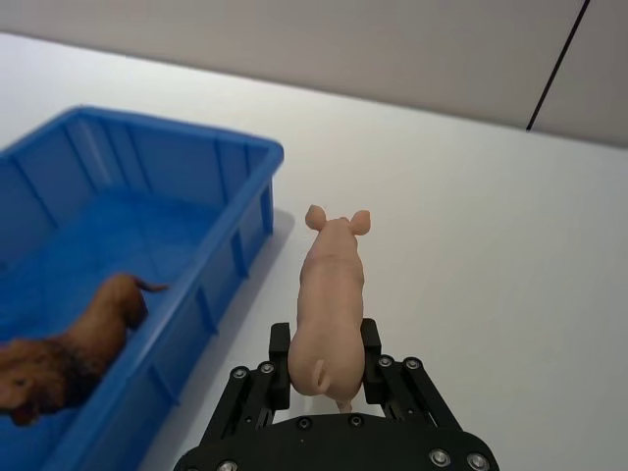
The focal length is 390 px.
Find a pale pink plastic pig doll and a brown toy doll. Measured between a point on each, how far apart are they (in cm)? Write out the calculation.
Pale pink plastic pig doll: pixel (332, 279), depth ≈ 16.7 cm
Brown toy doll: pixel (78, 353), depth ≈ 16.9 cm
Offset across the image ≈ 11.6 cm
Depth offset = 16.9 - 16.7 = 0.2 cm
Total distance = sqrt(offset across the image^2 + depth offset^2) = sqrt(11.6^2 + 0.2^2) = 11.6 cm
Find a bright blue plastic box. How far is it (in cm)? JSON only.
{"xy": [235, 148], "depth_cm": 27.8}
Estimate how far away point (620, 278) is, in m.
0.287
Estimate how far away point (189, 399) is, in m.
0.212
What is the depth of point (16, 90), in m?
0.474
